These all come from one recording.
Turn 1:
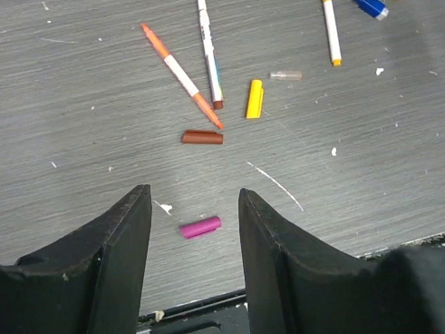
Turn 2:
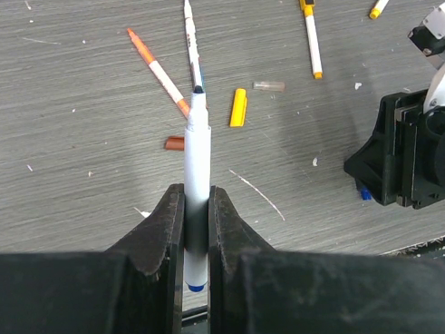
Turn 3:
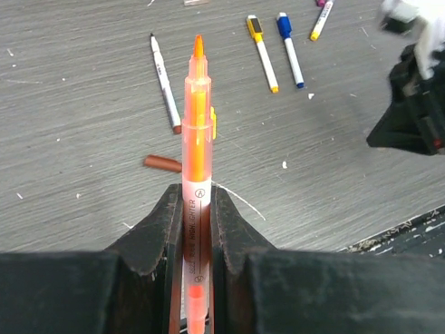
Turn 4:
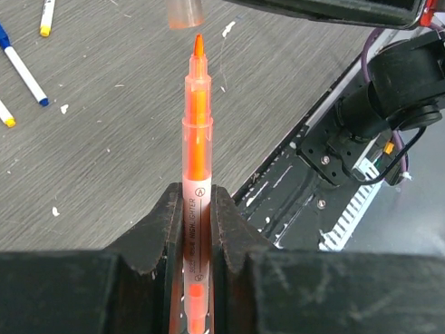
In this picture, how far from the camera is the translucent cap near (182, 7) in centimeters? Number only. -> 9.1
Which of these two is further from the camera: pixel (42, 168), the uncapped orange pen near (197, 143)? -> pixel (42, 168)
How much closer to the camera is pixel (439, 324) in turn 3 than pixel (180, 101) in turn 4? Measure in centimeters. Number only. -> 37.4
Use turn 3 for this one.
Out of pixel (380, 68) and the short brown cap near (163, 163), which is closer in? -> short brown cap near (163, 163)
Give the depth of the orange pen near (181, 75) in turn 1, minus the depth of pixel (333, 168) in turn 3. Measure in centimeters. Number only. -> -8.9
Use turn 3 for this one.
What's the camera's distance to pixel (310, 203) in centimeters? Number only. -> 42.9
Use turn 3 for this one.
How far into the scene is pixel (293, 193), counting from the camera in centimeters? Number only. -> 42.7
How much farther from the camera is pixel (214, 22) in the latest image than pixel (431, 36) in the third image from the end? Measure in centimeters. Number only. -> 18.9
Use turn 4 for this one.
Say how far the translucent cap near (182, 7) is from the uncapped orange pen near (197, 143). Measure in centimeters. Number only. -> 3.9
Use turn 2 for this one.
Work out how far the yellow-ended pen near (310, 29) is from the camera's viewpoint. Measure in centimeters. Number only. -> 40.2
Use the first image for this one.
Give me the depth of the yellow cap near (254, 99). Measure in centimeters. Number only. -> 37.1
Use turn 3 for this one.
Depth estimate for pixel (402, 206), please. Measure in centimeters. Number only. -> 46.3
